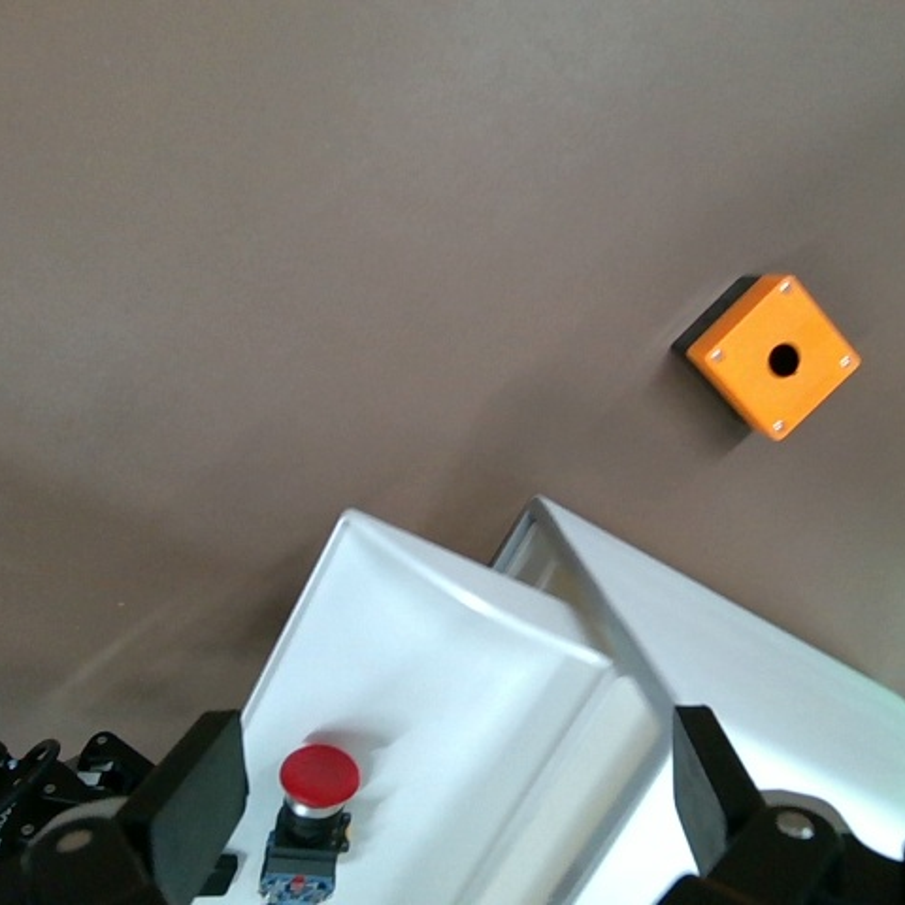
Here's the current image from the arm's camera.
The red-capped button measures 3 centimetres across.
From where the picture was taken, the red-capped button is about 33 centimetres away.
